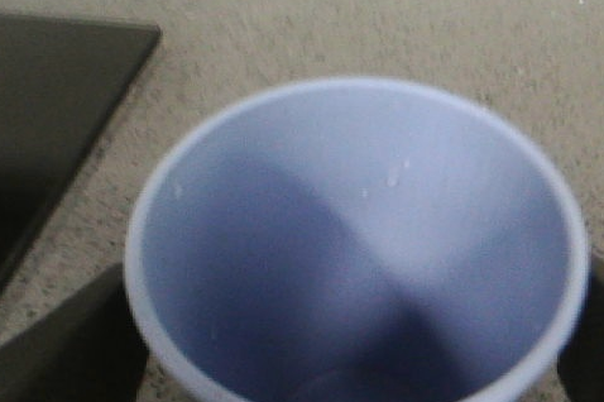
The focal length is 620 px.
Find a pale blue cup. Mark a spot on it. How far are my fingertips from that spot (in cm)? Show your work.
Where the fingertips would meet: pixel (357, 301), depth ≈ 11.7 cm
Pale blue cup: pixel (355, 261), depth ≈ 14.8 cm
Ahead = object depth - fingertip depth = 14.8 - 11.7 = 3.1 cm
Right of the fingertips ≈ 0.0 cm
Down from the fingertips ≈ -0.1 cm
Distance = sqrt(ahead^2 + right^2 + down^2) = sqrt(3.1^2 + 0.0^2 + (-0.1)^2) = 3.1 cm
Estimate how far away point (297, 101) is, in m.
0.121
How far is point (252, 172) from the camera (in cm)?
12.2
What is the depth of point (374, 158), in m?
0.132
